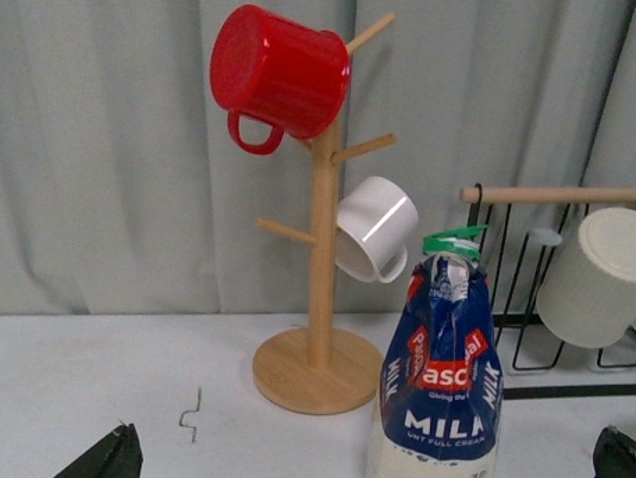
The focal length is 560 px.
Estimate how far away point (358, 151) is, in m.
0.399
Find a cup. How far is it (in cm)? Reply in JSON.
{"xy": [280, 71], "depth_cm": 34.4}
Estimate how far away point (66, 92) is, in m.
0.461
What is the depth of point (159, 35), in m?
0.450
